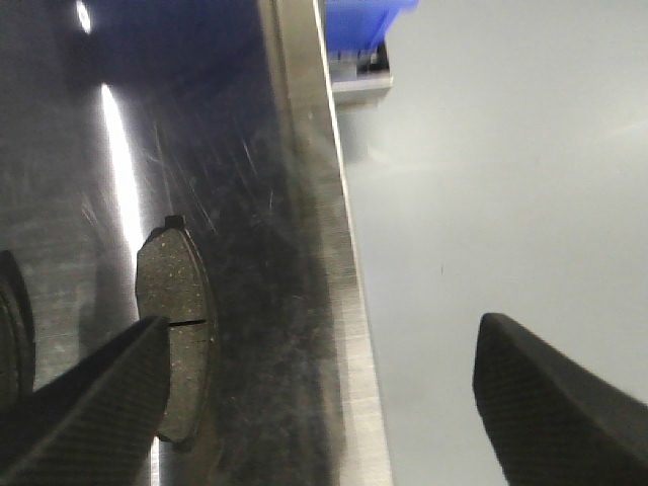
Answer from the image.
Is the point at (550, 270) in front of the point at (127, 389), as seen from the camera?
Options: Yes | No
Answer:
No
what is distance of the point at (552, 263) to the camera
Options: 98.7 centimetres | 50.8 centimetres
Answer:
98.7 centimetres
Would you say the point at (544, 192) or the point at (317, 106) is farther from the camera?
Options: the point at (544, 192) | the point at (317, 106)
Answer:
the point at (544, 192)
From this vantage point, how far off is the point at (136, 313)?
Options: 48.0 centimetres | 14.2 centimetres | 26.1 centimetres
Answer:
26.1 centimetres
Report the depth value at the point at (322, 379).
Options: 11.9 centimetres | 54.7 centimetres | 117.0 centimetres | 25.5 centimetres
Answer:
25.5 centimetres
distance from the point at (544, 192) to the point at (322, 379)?
Options: 328.2 centimetres | 170.6 centimetres | 631.3 centimetres | 88.7 centimetres
Answer:
88.7 centimetres
How far is it from the point at (317, 106) over to the point at (136, 313)?
Options: 14.8 centimetres | 31.9 centimetres
Answer:
14.8 centimetres
